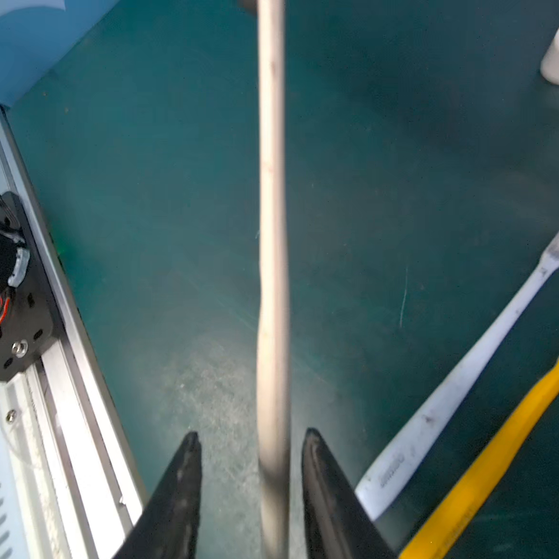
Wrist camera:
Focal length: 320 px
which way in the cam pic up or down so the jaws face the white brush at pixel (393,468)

Down.

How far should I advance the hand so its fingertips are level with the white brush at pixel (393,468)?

Approximately 4.3cm.

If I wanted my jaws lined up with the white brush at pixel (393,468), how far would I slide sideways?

7.5cm right.

